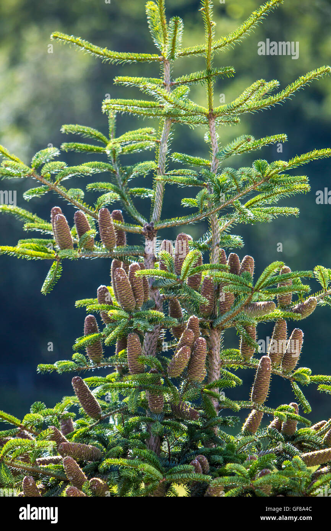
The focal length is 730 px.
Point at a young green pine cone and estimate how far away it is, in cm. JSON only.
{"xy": [97, 344], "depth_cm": 197.0}
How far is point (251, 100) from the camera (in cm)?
199.2
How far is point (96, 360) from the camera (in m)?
1.976
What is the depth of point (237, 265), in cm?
200.7
